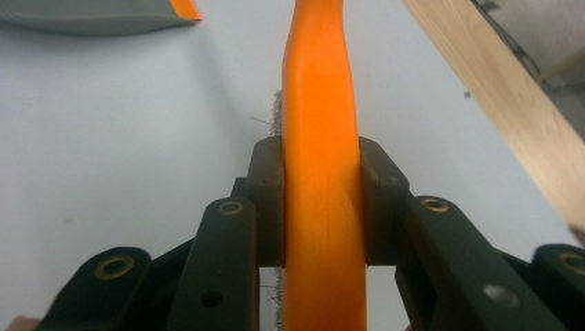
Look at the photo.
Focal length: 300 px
**Find the distance between the spot at (120, 101) and the camera. In m, please. Just the number.**
0.19

**How far is the orange handle at (320, 102) from me, looking through this camera? In m, please. Just the number.**
0.07

**What distance separates the spot at (457, 224) from the camera? In m, please. Just the number.**
0.06

**Please identify which of the spot at (384, 276) and the spot at (483, 199) is nearest the camera.**
spot at (384, 276)

